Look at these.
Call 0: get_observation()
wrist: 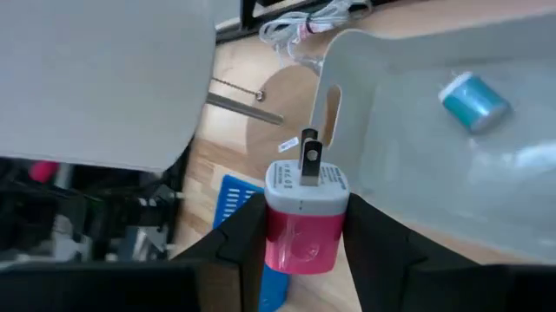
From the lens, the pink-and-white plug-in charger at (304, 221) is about 90 mm away.
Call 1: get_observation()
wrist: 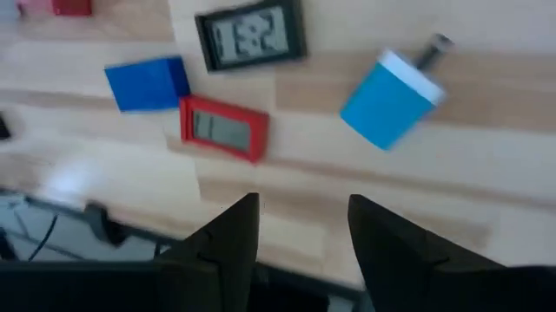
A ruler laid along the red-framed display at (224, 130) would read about 64 mm.
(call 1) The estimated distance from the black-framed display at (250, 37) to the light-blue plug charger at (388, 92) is 81 mm.
